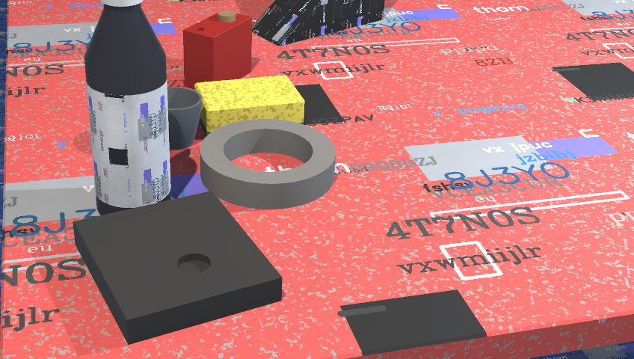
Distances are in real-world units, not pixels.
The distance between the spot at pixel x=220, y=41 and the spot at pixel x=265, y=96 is 0.09 meters.
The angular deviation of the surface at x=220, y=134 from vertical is 90 deg.
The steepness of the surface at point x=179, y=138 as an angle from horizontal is 75 deg.
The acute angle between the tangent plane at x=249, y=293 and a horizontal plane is 90 deg.
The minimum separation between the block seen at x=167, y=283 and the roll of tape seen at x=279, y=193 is 0.02 meters.
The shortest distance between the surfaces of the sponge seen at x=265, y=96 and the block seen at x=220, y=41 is 0.03 meters.
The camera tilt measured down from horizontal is 30 deg.
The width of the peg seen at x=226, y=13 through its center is 0.02 meters.
